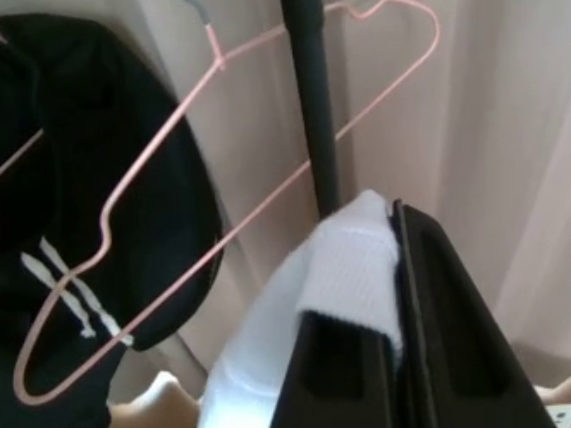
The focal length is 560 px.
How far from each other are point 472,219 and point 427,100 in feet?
0.767

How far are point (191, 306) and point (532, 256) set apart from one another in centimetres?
53.6

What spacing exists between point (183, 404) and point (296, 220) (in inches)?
28.81

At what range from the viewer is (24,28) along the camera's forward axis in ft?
1.681

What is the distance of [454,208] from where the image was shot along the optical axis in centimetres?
82.7

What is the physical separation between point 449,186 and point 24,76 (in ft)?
1.815

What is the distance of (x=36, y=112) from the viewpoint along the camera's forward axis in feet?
1.604

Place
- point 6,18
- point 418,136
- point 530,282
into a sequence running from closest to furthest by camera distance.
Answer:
point 6,18, point 418,136, point 530,282

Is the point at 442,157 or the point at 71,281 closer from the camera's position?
the point at 71,281

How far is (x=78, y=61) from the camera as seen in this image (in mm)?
543

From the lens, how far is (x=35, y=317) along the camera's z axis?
0.528 m

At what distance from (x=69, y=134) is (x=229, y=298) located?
599mm

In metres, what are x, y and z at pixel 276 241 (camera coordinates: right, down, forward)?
(-0.011, 0.046, 0.911)

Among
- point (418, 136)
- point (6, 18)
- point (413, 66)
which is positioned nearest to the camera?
point (6, 18)

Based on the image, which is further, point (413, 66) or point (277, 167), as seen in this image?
point (277, 167)

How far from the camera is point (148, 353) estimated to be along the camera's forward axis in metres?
1.141

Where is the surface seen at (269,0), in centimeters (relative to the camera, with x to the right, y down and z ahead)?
(-1.4, -22.3, 60.1)

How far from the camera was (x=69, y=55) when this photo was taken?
0.537m

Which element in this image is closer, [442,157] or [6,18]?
[6,18]

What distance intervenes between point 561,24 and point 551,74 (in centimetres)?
6.2

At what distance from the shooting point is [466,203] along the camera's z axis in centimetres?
80.4

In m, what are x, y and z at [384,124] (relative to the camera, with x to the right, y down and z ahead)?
(0.124, -0.109, 0.683)

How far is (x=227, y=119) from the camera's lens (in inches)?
27.95
